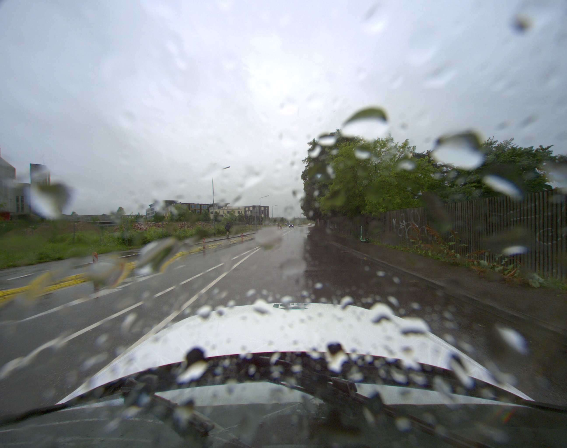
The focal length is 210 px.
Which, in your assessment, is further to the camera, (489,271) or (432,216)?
(432,216)

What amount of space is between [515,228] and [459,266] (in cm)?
163

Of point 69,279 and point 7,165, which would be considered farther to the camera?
point 7,165

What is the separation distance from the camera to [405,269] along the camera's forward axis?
634cm

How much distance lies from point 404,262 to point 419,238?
2735mm

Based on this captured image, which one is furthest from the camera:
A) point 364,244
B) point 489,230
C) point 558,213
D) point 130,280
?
point 364,244

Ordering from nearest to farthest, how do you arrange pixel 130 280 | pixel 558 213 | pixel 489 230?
pixel 558 213 → pixel 489 230 → pixel 130 280

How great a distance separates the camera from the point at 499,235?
593 centimetres

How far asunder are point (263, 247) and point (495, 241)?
10528mm

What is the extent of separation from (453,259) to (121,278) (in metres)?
10.3

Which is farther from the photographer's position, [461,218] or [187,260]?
[187,260]

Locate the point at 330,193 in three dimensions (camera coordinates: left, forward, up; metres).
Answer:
(-3.67, 17.96, 2.42)

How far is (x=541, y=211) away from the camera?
4.96m

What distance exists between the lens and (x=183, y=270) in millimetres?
12630

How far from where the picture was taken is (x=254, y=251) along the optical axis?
11.6 meters

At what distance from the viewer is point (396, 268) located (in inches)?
267

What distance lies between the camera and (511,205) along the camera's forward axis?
562 cm

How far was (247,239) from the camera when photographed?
23349 mm

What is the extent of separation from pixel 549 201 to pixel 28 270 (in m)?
17.8

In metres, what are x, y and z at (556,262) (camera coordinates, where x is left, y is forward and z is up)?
(-5.92, 4.67, -0.87)

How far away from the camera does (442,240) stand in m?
7.86

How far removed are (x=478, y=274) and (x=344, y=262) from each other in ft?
12.5

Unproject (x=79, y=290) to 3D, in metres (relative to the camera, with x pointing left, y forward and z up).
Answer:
(6.18, 6.29, -1.98)
